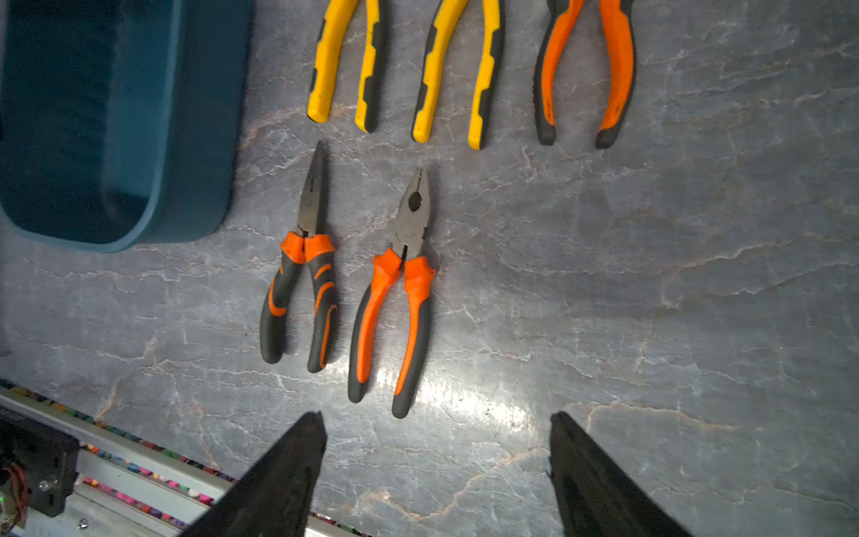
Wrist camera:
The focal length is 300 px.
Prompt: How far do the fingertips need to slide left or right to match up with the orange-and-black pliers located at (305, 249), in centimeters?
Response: 9.5 centimeters left

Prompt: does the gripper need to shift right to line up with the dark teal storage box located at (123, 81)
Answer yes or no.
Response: No

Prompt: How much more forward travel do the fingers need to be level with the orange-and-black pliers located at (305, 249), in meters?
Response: 0.139 meters

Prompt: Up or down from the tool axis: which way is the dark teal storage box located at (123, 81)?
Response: Up

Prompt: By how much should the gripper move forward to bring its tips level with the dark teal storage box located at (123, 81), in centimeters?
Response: 24.2 centimeters

